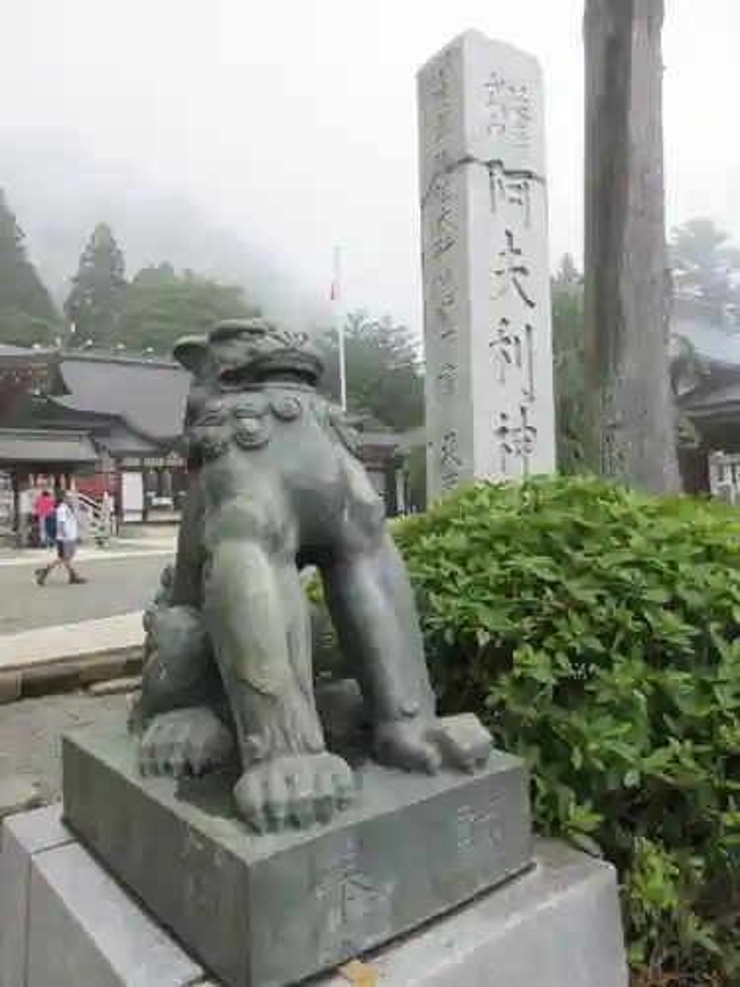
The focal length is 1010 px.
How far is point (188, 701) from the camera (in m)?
2.202
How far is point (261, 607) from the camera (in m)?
1.951
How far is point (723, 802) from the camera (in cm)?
228.5
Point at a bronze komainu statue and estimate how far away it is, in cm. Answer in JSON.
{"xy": [263, 601], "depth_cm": 195.8}
